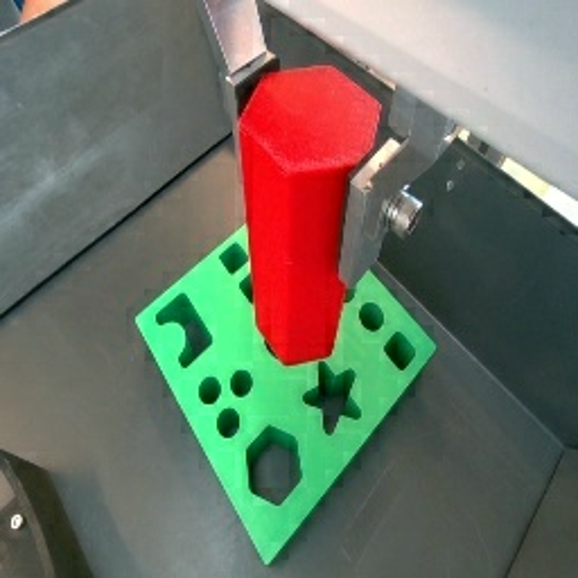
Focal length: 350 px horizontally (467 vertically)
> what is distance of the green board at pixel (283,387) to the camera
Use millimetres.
345mm
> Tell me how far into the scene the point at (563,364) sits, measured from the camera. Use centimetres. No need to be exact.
33cm
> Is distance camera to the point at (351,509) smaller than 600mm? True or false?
True
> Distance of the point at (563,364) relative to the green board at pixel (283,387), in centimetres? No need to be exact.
27cm
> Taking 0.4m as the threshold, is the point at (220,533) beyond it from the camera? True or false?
False
